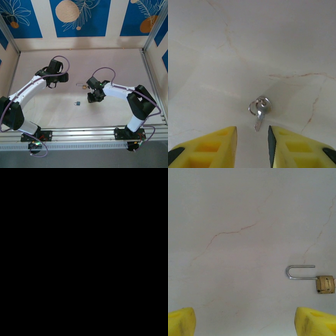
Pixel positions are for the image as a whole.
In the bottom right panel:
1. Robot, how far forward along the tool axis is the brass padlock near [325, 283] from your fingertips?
around 13.5 centimetres
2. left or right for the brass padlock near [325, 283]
right
